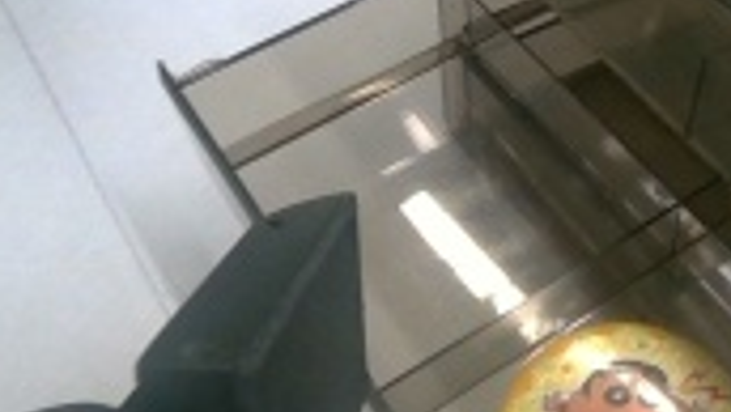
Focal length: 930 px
Q1. Which of these is closer to the viewer: pixel (541, 273) or pixel (248, 367)?
(a) pixel (248, 367)
(b) pixel (541, 273)
A1. a

Q2. 30 centimeters — is pixel (584, 261) closer than that to the camera?
(a) No
(b) Yes
A2. b

Q3. depth check: pixel (631, 125) vs pixel (397, 193), which is farther
(a) pixel (397, 193)
(b) pixel (631, 125)
A3. a

